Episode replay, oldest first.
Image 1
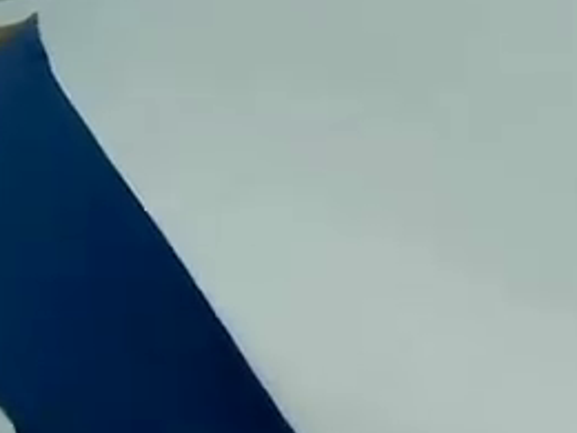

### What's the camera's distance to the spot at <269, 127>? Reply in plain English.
I'd estimate 19.7cm.

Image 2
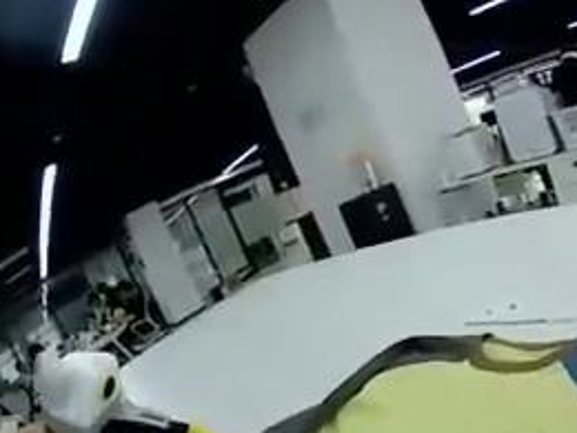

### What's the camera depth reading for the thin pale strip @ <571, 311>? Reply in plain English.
It's roughly 44.7cm from the lens.

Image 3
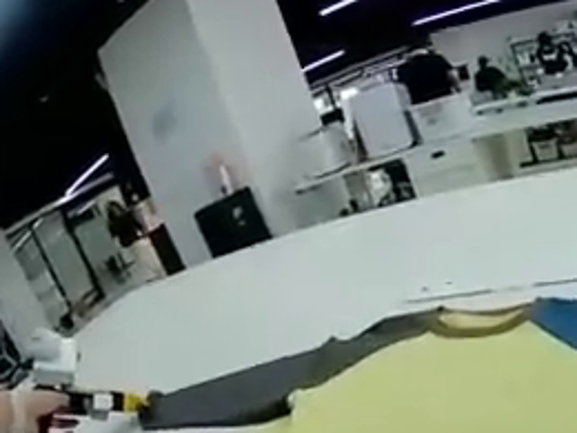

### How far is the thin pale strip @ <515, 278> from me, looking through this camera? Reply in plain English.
52.5cm from the camera.

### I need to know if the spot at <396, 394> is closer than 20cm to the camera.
no

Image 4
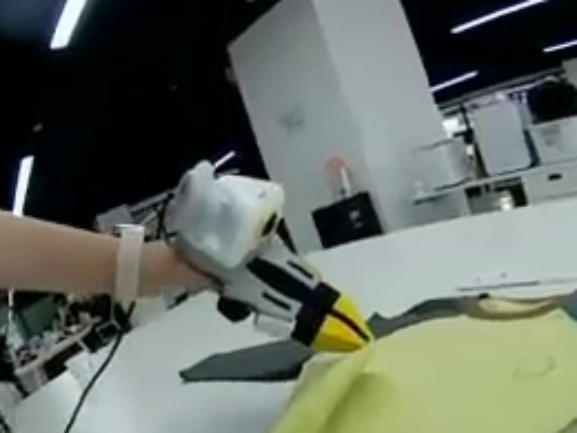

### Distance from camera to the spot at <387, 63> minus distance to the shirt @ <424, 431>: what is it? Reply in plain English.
Roughly 304.7cm.

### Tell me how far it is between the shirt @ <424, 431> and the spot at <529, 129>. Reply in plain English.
Estimated: 239.4cm.

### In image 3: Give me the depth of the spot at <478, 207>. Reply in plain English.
Roughly 90.6cm.

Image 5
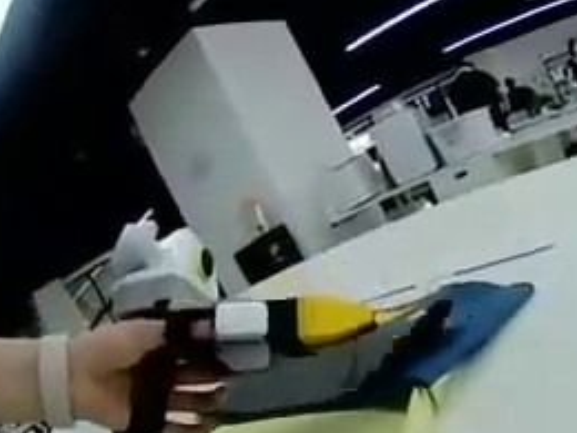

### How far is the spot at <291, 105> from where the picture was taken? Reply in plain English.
344.7cm, roughly.

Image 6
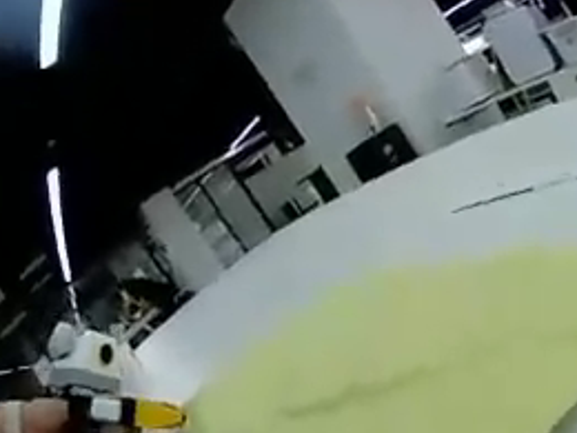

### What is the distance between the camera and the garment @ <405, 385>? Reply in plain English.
Its depth is about 21.4cm.

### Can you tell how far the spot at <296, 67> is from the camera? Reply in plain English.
I'd say 333.3cm.

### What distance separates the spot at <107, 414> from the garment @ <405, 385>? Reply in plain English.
Close to 31.3cm.

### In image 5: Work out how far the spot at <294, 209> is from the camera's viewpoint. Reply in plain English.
307.2cm.

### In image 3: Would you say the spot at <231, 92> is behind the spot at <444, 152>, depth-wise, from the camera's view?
yes

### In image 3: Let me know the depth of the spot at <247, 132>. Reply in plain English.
302.7cm from the camera.

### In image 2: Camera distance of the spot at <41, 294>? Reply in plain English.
About 578.7cm.

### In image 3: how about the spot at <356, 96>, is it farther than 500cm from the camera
no

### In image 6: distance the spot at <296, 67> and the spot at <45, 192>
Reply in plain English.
Estimated: 305.4cm.

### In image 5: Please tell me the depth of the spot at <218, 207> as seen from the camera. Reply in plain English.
The camera is 340.0cm from the spot at <218, 207>.

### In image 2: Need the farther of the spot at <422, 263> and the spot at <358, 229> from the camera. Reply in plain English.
That's the spot at <358, 229>.

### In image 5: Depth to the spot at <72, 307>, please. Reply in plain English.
Maybe 609.4cm.

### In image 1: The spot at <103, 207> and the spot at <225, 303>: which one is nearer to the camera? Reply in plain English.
The closer one is the spot at <225, 303>.

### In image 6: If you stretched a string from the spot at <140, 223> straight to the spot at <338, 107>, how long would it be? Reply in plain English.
About 415.2cm apart.

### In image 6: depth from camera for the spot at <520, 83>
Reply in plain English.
About 224.9cm.

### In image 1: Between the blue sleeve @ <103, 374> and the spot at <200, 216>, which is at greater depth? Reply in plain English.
The spot at <200, 216>.

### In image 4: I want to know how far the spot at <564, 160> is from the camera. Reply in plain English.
That's 213.1cm.

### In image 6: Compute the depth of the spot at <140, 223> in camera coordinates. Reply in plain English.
648.7cm from the camera.

